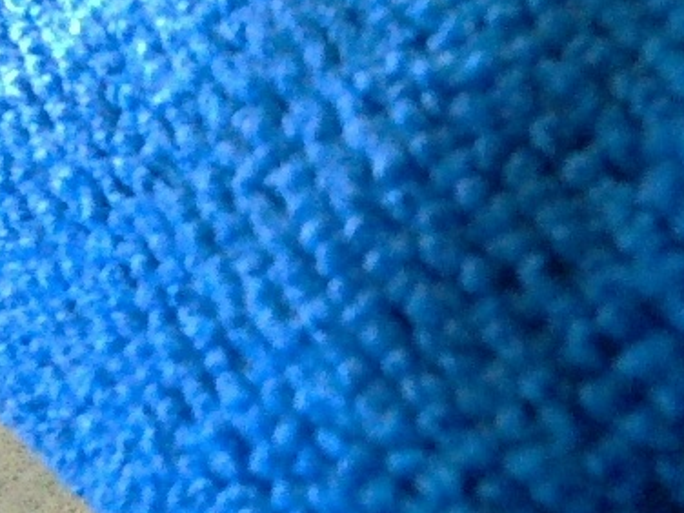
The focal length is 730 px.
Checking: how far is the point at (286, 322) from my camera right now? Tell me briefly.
Somewhere near 5 cm.
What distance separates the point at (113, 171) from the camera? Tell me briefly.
Somewhere near 6 cm.
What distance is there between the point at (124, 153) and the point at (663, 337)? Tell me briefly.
Around 4 cm, point to point.
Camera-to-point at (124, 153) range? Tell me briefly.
Close to 6 cm.
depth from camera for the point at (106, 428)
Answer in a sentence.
It's 6 cm away.
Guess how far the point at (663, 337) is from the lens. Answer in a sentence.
It's roughly 5 cm from the lens.
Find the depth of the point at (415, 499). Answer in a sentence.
The point at (415, 499) sits about 5 cm away.
